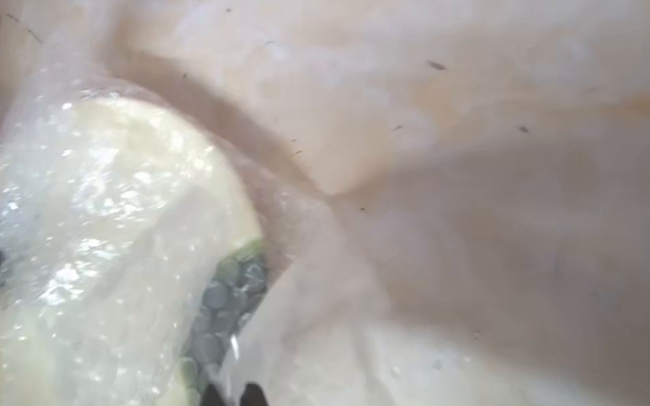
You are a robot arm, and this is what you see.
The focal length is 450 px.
Work out how far point <347, 121> is from the camera's viewpoint. I need it in mm. Roughly is fine. Leave out the unit.

181

Work out how far point <84, 296> is from the camera's viewpoint. I need it in mm. Roughly is fine. Leave out the unit.

175

Work out how far point <352, 140> is from the camera's viewpoint. I need it in mm. Roughly is fine. Leave out the unit.

180

Work out how far point <315, 153> is from the camera's viewpoint. I need it in mm. Roughly is fine. Leave out the unit.

183

Work out how far point <167, 399> is from the camera's viewpoint. I need it in mm. Roughly is fine. Leave out the unit.

163

Work out how far point <305, 381> is from the camera's viewpoint. I need it in mm. Roughly is fine. Leave out the unit.

176

